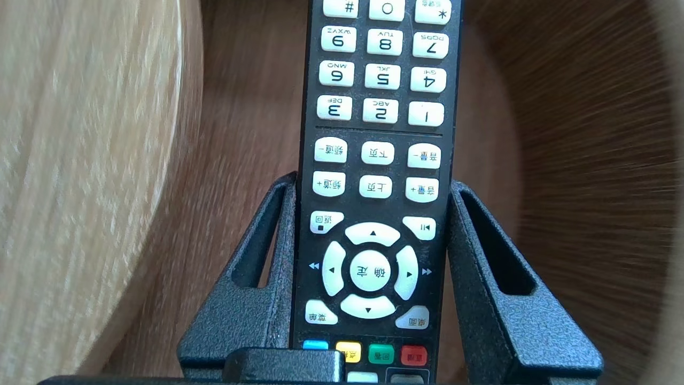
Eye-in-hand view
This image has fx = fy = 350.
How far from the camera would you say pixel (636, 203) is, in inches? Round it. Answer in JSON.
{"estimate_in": 5}
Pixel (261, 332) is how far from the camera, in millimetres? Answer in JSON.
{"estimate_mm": 61}
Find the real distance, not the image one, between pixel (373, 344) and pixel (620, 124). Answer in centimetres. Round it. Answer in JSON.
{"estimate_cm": 14}
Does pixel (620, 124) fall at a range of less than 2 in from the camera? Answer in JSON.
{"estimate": false}
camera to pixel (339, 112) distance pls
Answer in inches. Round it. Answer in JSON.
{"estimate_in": 4}
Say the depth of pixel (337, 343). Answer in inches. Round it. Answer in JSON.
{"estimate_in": 4}
